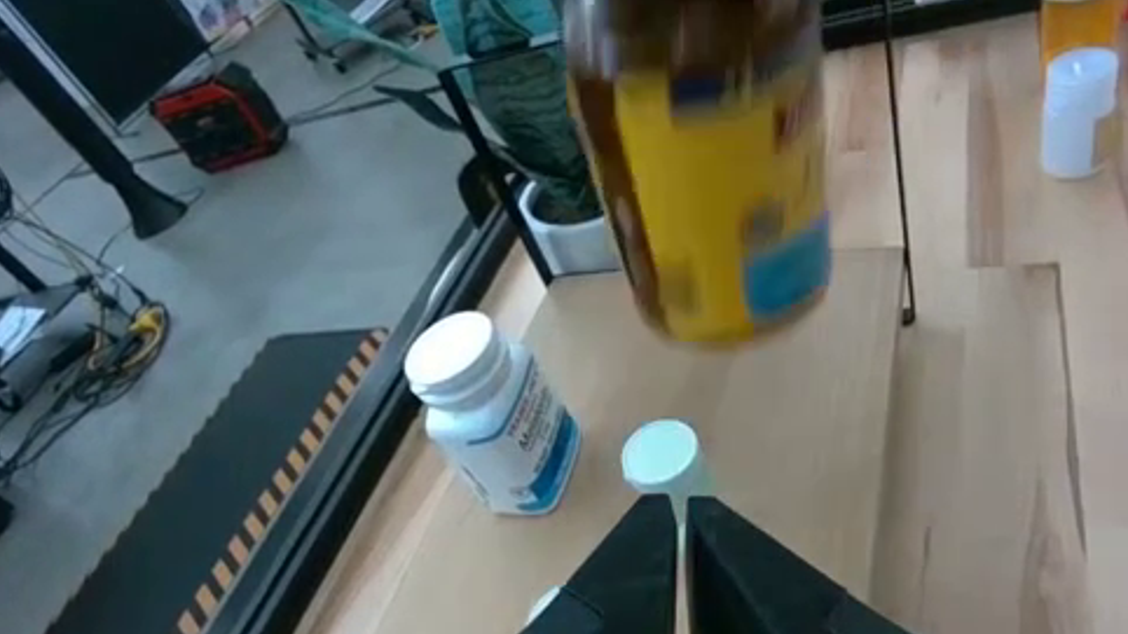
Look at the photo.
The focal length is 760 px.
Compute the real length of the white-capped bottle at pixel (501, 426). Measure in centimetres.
Estimated 9.2 centimeters.
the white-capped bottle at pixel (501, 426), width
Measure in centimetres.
Probably around 5.0 centimeters.
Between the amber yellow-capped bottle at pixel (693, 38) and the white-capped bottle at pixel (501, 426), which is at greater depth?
I think the white-capped bottle.
